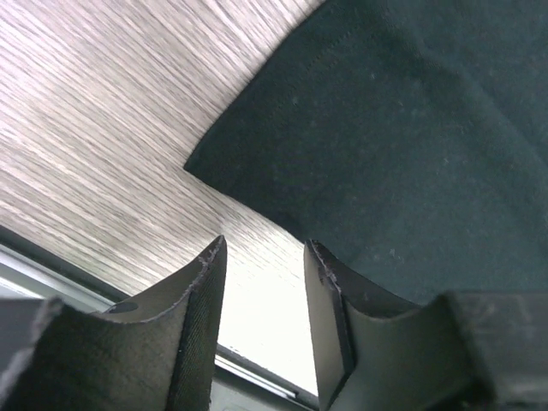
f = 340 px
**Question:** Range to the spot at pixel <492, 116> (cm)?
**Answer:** 16.5

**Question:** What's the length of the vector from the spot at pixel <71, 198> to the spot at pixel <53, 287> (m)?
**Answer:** 0.045

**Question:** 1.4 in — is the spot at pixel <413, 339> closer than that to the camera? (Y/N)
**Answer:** N

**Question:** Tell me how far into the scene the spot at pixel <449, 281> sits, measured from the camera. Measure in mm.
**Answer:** 204

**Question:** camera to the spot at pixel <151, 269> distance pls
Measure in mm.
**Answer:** 156

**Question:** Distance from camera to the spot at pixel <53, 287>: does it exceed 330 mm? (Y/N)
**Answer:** N

